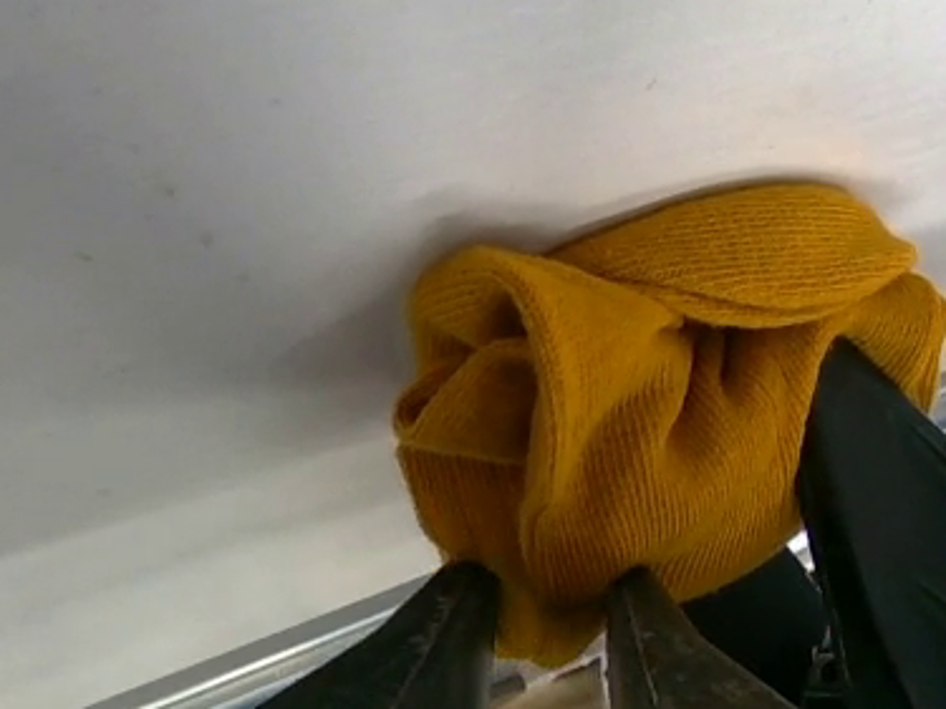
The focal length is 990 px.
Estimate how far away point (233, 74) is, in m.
0.072
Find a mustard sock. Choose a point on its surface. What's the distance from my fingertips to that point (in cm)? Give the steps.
Where the fingertips would meet: pixel (546, 568), depth ≈ 14.9 cm
Mustard sock: pixel (654, 384), depth ≈ 13.1 cm
Forward = object depth - fingertip depth = 13.1 - 14.9 = -1.8 cm
Right of the fingertips ≈ 1.5 cm
Down from the fingertips ≈ -2.6 cm
Straight-line distance = √(forward² + right² + down²) = √((-1.8)² + 1.5² + (-2.6)²) = 3.5 cm
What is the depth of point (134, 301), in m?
0.093
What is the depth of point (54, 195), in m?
0.075
